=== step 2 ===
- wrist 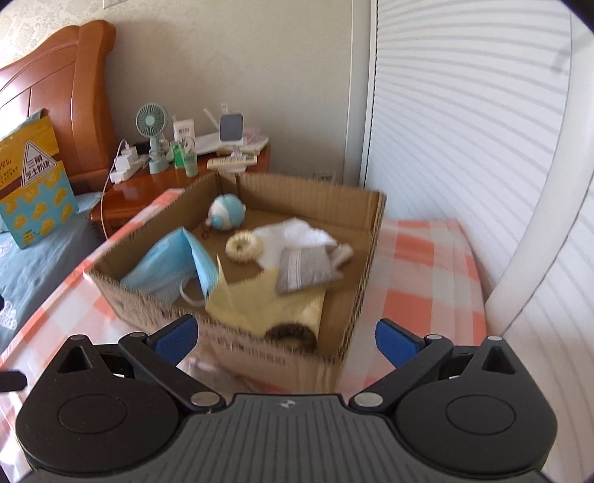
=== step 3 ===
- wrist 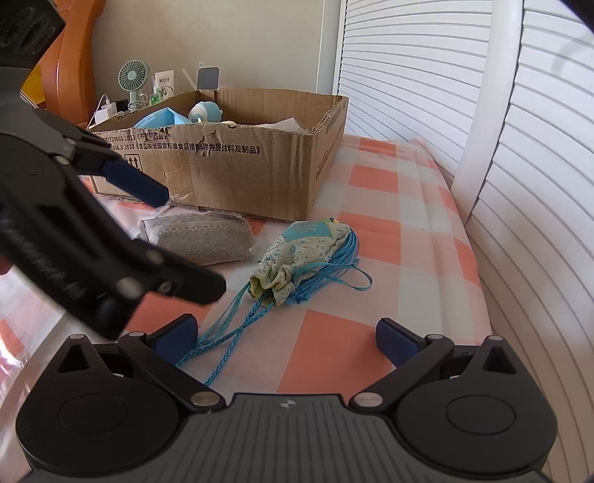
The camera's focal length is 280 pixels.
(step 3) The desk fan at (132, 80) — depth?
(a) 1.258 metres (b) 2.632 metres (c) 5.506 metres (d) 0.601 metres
d
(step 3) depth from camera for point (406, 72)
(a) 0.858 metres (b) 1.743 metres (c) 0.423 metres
c
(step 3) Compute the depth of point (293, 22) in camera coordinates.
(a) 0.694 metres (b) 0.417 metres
a
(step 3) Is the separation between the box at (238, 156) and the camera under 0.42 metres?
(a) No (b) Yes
b
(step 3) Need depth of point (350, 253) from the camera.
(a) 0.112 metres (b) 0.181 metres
b
